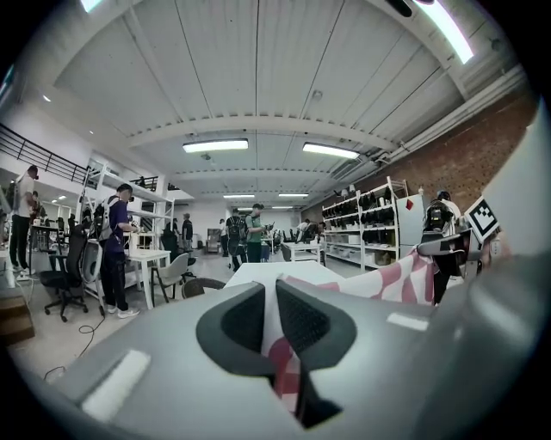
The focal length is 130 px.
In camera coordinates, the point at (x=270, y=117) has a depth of 1.81 metres.
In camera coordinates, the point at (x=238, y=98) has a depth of 1.43 metres.
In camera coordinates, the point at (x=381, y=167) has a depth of 2.63 metres.
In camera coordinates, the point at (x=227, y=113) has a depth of 1.70 metres.
